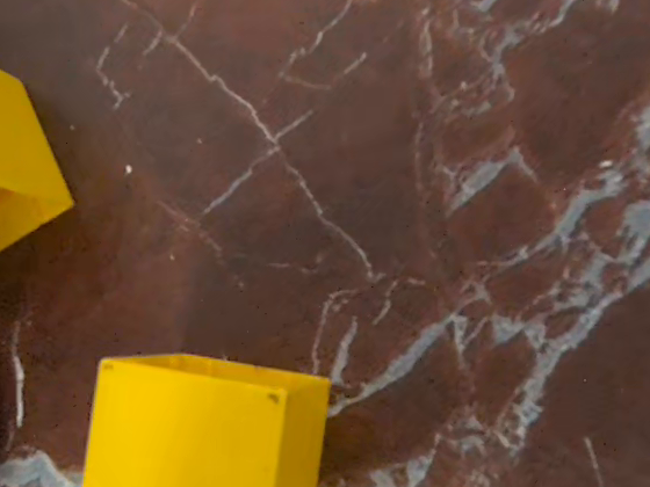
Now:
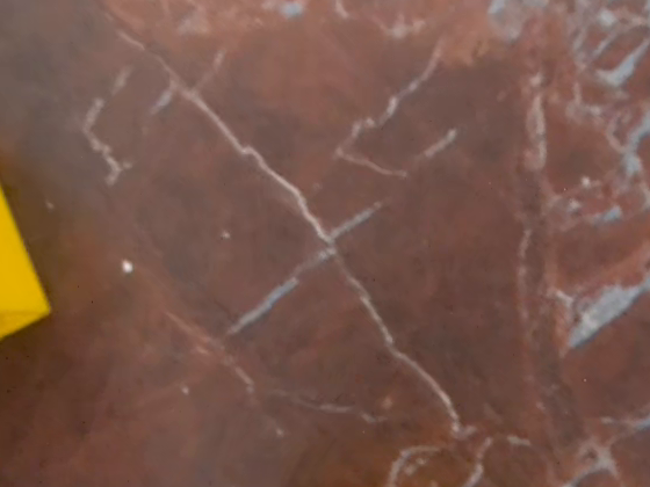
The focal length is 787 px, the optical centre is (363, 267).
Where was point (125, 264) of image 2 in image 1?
[127, 168]
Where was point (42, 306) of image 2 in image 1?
[68, 201]
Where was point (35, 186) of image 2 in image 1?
[61, 114]
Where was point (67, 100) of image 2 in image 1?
[84, 50]
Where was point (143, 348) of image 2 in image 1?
[141, 228]
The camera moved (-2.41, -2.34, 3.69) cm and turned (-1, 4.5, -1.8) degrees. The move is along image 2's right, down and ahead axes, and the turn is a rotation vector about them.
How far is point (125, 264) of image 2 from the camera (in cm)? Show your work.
Match in image 1: (127, 168)
Lens distortion: small
With the camera's turn undone = (127, 168) rotated by (1, -4.5, 1.8) degrees = (61, 143)
Parallax in y = 143 − 264 = -121 px
Pixels from centre = 143 − 267 = -124 px
Depth = (focal length × move down − pixels from centre × move ahead) / parallax = (787 × (-2.34) − (-124) × 3.69) / (-121) = (-1841.58 − (-457.56)) / (-121) = -1384.02 / (-121) = 11.4 cm
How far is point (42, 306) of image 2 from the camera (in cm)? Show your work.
Match in image 1: (68, 201)
Lens distortion: small
With the camera's turn undone = (68, 201) rotated by (1, -4.5, 1.8) degrees = (-3, 174)
Parallax in y = 174 − 306 = -132 px
Pixels from centre = 174 − 267 = -93 px
Depth = (focal length × move down − pixels from centre × move ahead) / parallax = (787 × (-2.34) − (-93) × 3.69) / (-132) = (-1841.58 − (-343.17)) / (-132) = -1498.41 / (-132) = 11.4 cm
